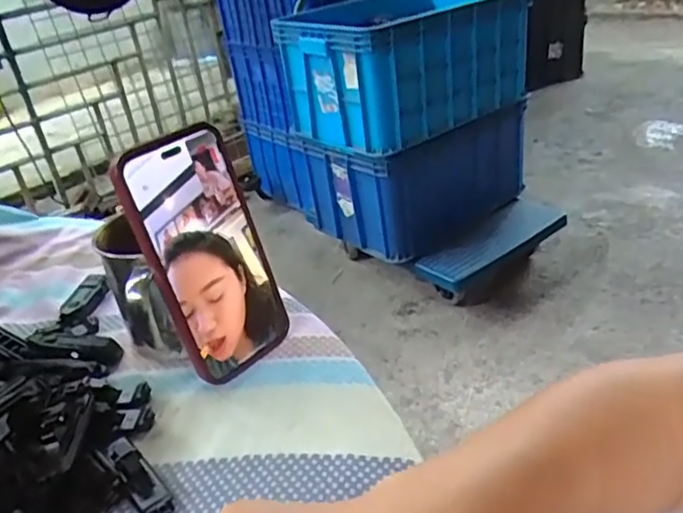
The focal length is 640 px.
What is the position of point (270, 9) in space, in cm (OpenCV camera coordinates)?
(-24.6, -84.9, 219.9)

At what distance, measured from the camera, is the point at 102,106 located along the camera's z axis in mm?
2719

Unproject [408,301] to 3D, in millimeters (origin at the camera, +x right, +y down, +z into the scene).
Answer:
(200, 135, 1909)

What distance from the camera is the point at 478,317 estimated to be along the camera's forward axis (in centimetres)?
178.1

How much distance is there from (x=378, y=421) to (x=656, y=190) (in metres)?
2.413

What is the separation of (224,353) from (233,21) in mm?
2215

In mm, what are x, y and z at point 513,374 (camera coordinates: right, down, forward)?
(424, 289, 1574)

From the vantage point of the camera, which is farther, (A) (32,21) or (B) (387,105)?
(A) (32,21)

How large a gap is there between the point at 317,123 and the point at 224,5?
3.041ft

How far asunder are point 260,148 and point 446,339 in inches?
50.58

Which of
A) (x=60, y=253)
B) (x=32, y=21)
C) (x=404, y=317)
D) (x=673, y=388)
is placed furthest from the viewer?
(x=32, y=21)

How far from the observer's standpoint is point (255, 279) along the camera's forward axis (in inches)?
17.37

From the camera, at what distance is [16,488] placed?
0.315m

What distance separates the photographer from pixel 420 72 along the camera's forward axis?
62.37 inches

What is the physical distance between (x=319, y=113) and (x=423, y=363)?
0.728m

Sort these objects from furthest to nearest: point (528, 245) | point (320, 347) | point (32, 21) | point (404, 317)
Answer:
point (32, 21) > point (528, 245) > point (404, 317) > point (320, 347)

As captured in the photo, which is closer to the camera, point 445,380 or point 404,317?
point 445,380

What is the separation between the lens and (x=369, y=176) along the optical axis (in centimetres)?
169.7

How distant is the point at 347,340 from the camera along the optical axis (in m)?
1.755

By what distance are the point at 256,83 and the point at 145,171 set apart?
2191mm

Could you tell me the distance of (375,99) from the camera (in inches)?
62.35

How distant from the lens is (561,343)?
5.315 ft

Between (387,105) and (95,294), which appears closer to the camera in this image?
(95,294)
